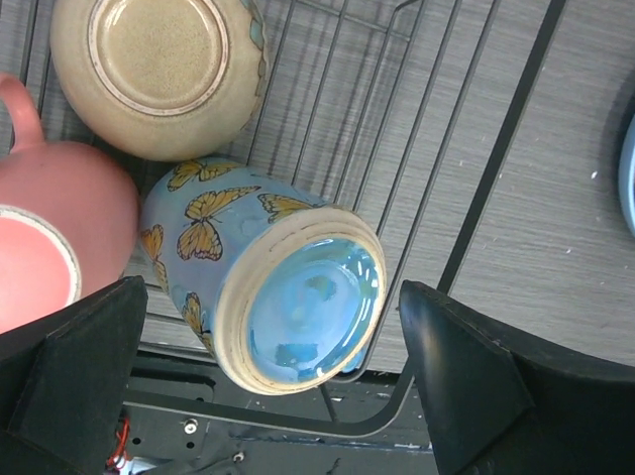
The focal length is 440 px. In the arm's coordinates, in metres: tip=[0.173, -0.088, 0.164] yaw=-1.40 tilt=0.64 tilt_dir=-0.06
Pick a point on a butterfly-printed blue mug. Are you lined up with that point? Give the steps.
Butterfly-printed blue mug: at (275, 283)
Spot straight below the gripper: (266, 282)
Gap right in the image ≈ 0.003 m
Gap up in the image ≈ -0.001 m
Image right, in the arm's axes = (cos(yaw), sin(yaw)) = (cos(-1.40), sin(-1.40)) = (0.170, -0.985)
Image up, in the arm's axes = (-sin(yaw), cos(yaw)) = (0.985, 0.170)
Move = gap right × image right + gap up × image up = 0.003 × (0.170, -0.985) + (-0.001) × (0.985, 0.170) = (0.000, -0.003) m
New position = tip + move = (0.173, -0.088) + (0.000, -0.003) = (0.173, -0.091) m
Distance to move = √(0.000² + (-0.003)²) = 0.003 m
Lined up (within 0.02 m)? 0.003 < 0.02, so yes
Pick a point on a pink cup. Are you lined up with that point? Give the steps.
Pink cup: at (22, 243)
Spot straight below the gripper: (266, 282)
Gap right in the image ≈ -0.087 m
Gap up in the image ≈ 0.012 m
Image right, in the arm's axes = (cos(yaw), sin(yaw)) = (cos(-1.40), sin(-1.40)) = (0.170, -0.985)
Image up, in the arm's axes = (-sin(yaw), cos(yaw)) = (0.985, 0.170)
Move = gap right × image right + gap up × image up = -0.087 × (0.170, -0.985) + 0.012 × (0.985, 0.170) = (-0.003, 0.088) m
New position = tip + move = (0.173, -0.088) + (-0.003, 0.088) = (0.170, 0.000) m
Distance to move = √((-0.003)² + 0.088²) = 0.088 m
Lined up (within 0.02 m)? 0.088 ≥ 0.02, so no
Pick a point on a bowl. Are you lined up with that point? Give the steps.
Bowl: at (164, 67)
Spot straight below the gripper: (266, 282)
Gap right in the image ≈ -0.036 m
Gap up in the image ≈ 0.078 m
Image right, in the arm's axes = (cos(yaw), sin(yaw)) = (cos(-1.40), sin(-1.40)) = (0.170, -0.985)
Image up, in the arm's axes = (-sin(yaw), cos(yaw)) = (0.985, 0.170)
Move = gap right × image right + gap up × image up = -0.036 × (0.170, -0.985) + 0.078 × (0.985, 0.170) = (0.071, 0.049) m
New position = tip + move = (0.173, -0.088) + (0.071, 0.049) = (0.244, -0.039) m
Distance to move = √(0.071² + 0.049²) = 0.086 m
Lined up (within 0.02 m)? 0.086 ≥ 0.02, so no
